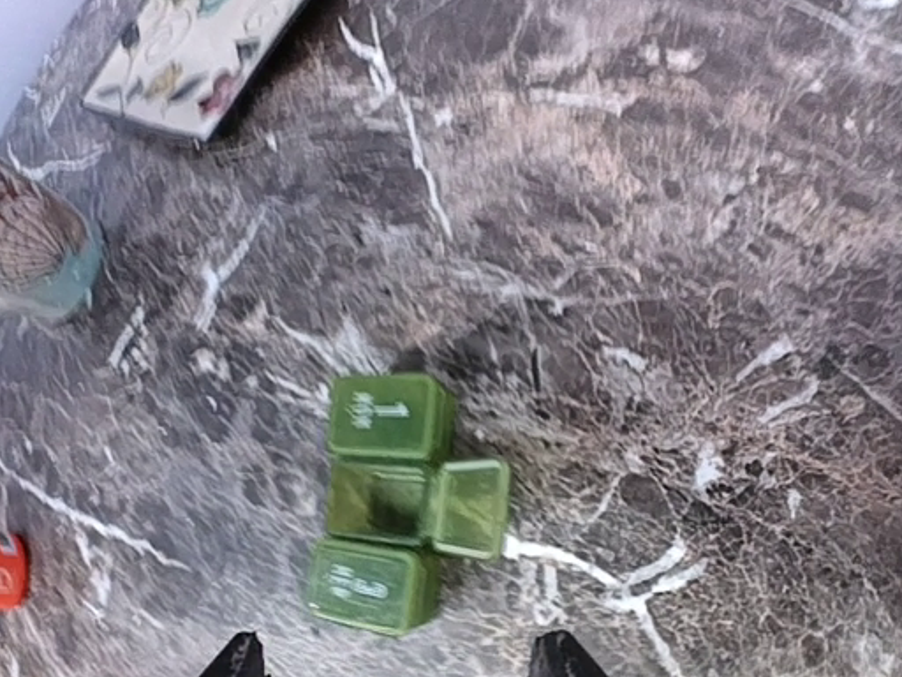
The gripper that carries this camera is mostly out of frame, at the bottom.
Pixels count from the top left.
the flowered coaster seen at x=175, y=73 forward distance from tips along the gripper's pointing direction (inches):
14
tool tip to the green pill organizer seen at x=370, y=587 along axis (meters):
0.07
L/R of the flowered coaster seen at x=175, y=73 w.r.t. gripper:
left
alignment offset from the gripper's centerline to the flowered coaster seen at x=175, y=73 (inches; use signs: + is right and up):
-6, 4
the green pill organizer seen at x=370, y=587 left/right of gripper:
left
